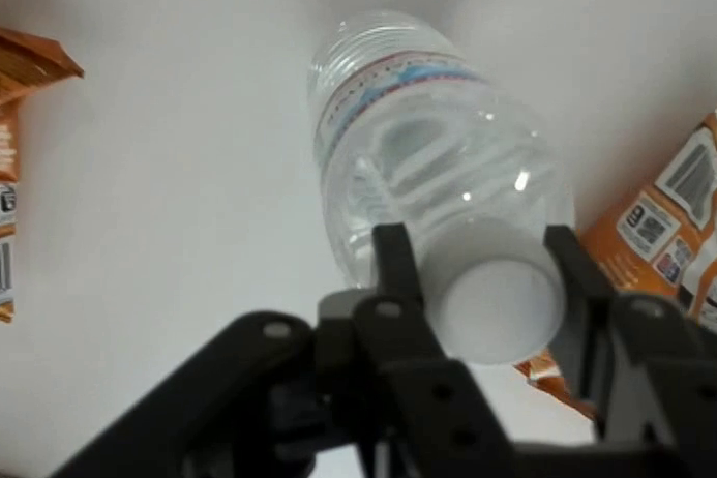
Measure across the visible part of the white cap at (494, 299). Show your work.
True size ~ 2.8 cm
Endpoints: (482, 217), (504, 363)
Size in pixels = sqrt((504 - 482)**2 + (363 - 217)**2) = 148 px
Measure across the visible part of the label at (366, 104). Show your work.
True size ~ 4.5 cm
Endpoints: (316, 132), (455, 57)
Size in pixels = sqrt((455 - 316)**2 + (132 - 57)**2) = 158 px
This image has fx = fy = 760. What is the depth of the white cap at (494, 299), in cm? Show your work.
Distance from the camera = focal length * true size / size in pixels = 760 * 2.8 / 148 = 14.4 cm
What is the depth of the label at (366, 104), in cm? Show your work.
Distance from the camera = focal length * true size / size in pixels = 760 * 4.5 / 158 = 21.6 cm
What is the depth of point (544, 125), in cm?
35.1
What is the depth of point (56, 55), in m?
0.315
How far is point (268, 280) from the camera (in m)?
0.374
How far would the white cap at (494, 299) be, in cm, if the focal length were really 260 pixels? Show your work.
Distance from the camera = focal length * true size / size in pixels = 260 * 2.8 / 148 = 4.9 cm
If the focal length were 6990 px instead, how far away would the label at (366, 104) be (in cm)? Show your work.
Distance from the camera = focal length * true size / size in pixels = 6990 * 4.5 / 158 = 199.1 cm
